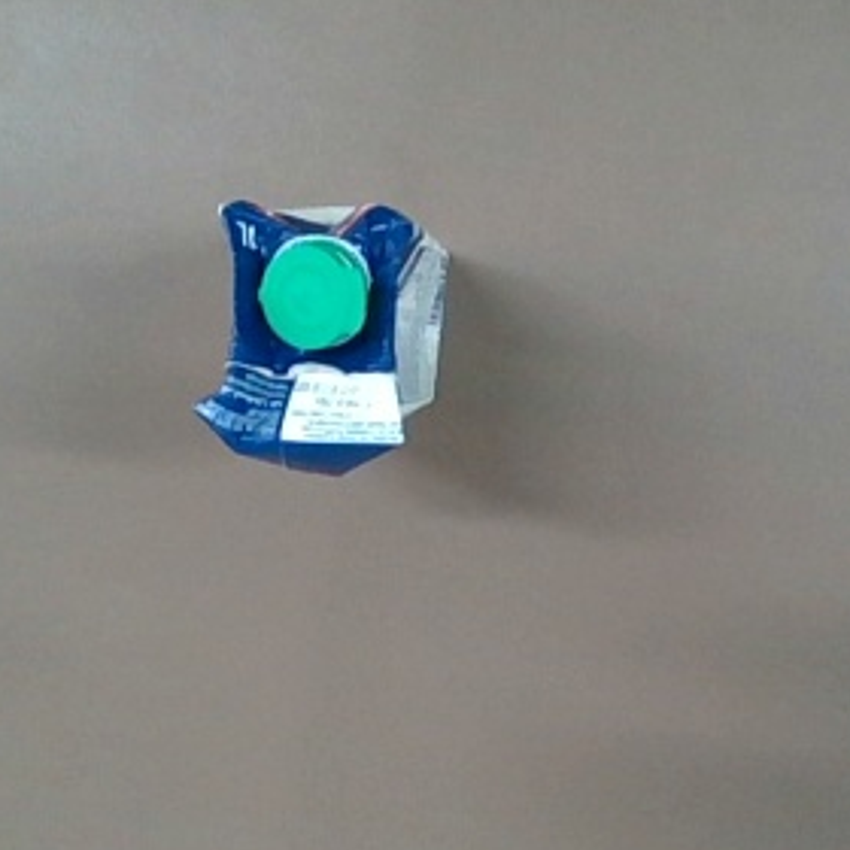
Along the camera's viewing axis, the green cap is 13.5 inches out.
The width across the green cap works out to 1.3 inches.
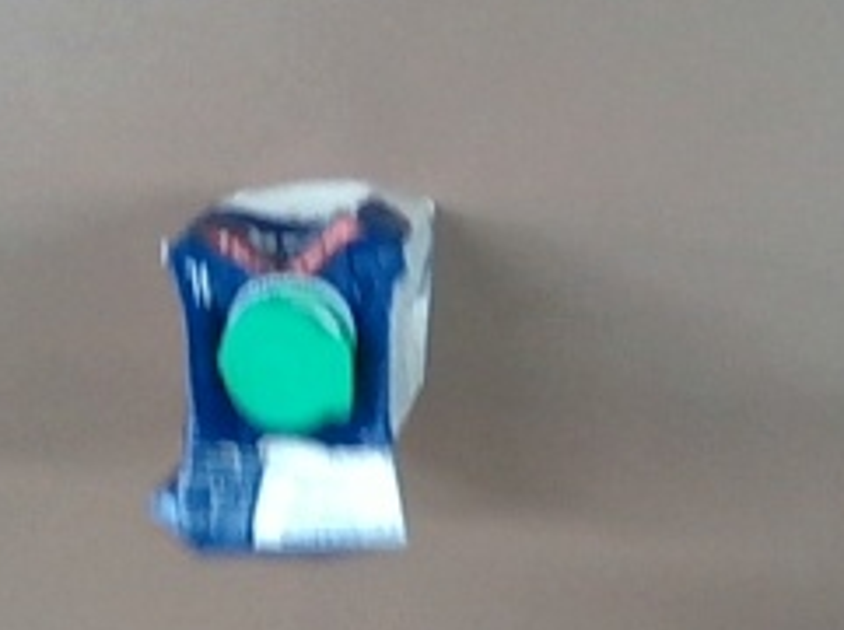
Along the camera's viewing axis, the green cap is 12.4 inches out.
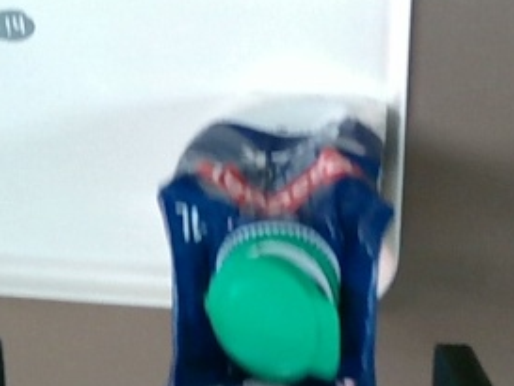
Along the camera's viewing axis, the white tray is 14.7 inches out.
